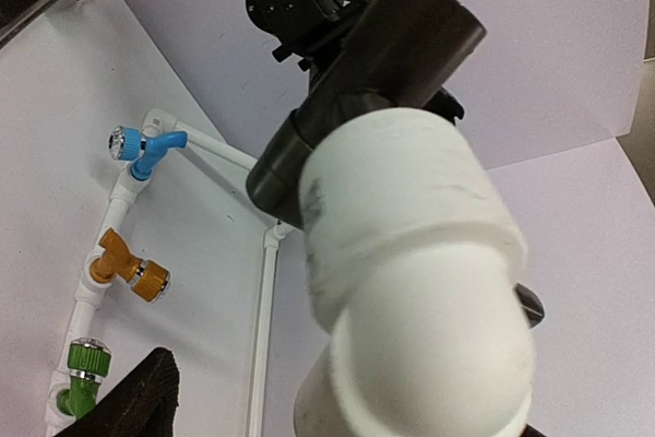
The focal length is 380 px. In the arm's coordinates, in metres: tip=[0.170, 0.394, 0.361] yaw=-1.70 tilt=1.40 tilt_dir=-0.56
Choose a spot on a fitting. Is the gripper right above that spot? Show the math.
Fitting: pixel (415, 274)
Going straight down, the gripper lands: left of the image
Gap right in the image ≈ -0.055 m, after correcting for the viewing angle (in raw pixels, the point is right of the landing spot)
Gap up in the image ≈ 0.001 m
Image right, in the arm's axes = (cos(yaw), sin(yaw)) = (cos(-1.70), sin(-1.70)) = (-0.129, -0.992)
Image up, in the arm's axes = (-sin(yaw), cos(yaw)) = (0.992, -0.129)
Move = gap right × image right + gap up × image up = -0.055 × (-0.129, -0.992) + 0.001 × (0.992, -0.129) = (0.008, 0.054) m
New position = tip + move = (0.170, 0.394) + (0.008, 0.054) = (0.178, 0.448) m
Length of the move = √(0.008² + 0.054²) = 0.055 m
Lined up (within 0.02 m)? 0.055 ≥ 0.02, so no
